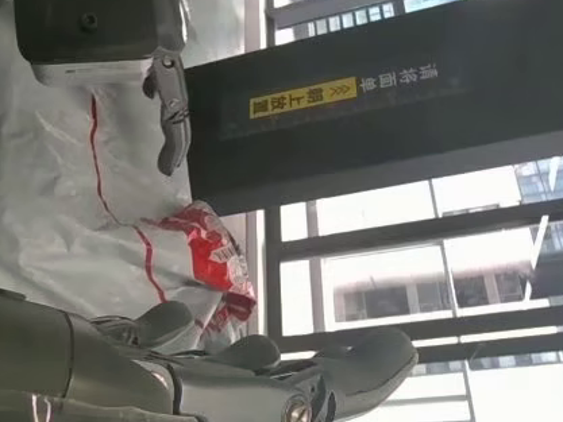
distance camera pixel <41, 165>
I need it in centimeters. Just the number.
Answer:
30.3
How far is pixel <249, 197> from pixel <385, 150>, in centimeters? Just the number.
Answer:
11.7
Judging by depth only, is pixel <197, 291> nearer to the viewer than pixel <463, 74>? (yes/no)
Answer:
Yes
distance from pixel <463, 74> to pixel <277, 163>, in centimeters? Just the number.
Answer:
16.5
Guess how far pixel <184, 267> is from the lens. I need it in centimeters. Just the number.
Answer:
33.4
